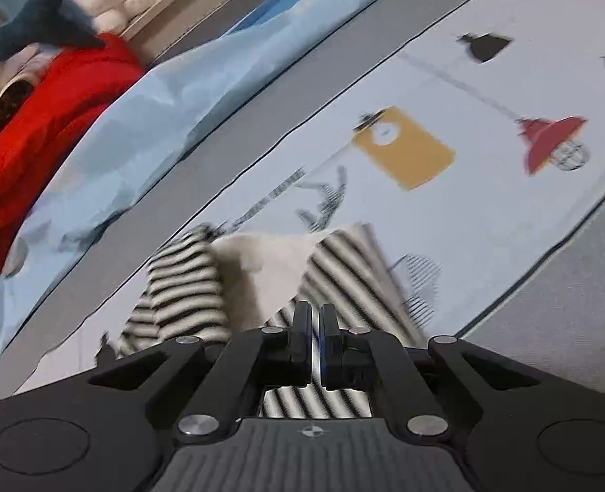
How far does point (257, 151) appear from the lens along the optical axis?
1.566ft

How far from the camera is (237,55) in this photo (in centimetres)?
58.1

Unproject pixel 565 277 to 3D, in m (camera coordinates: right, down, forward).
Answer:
(0.175, 0.024, 0.218)

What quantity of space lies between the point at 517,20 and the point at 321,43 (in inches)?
11.64

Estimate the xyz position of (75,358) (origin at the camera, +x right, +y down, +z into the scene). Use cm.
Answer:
(-33.8, 17.1, 49.5)

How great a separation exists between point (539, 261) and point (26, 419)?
0.918 ft

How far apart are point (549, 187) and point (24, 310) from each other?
91.3 centimetres

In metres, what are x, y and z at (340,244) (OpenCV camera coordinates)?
(0.031, -0.001, 0.316)

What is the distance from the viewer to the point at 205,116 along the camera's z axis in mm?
553

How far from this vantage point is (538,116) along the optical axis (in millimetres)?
282

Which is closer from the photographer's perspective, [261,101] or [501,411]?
[501,411]

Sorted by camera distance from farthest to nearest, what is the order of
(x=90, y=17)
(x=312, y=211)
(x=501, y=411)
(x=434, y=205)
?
(x=90, y=17) → (x=312, y=211) → (x=434, y=205) → (x=501, y=411)

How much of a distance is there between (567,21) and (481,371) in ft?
1.427

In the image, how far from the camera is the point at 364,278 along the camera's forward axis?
291 millimetres

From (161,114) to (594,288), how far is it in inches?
23.43

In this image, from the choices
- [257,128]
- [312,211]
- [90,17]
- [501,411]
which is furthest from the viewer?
[90,17]

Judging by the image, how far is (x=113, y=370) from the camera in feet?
0.243

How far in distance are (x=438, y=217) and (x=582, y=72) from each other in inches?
8.25

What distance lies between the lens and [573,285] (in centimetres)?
21.2

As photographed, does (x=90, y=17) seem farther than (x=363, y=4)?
Yes

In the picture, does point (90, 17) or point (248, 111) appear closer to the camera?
point (248, 111)

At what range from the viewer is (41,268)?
2.206 ft

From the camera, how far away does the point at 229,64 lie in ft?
1.881
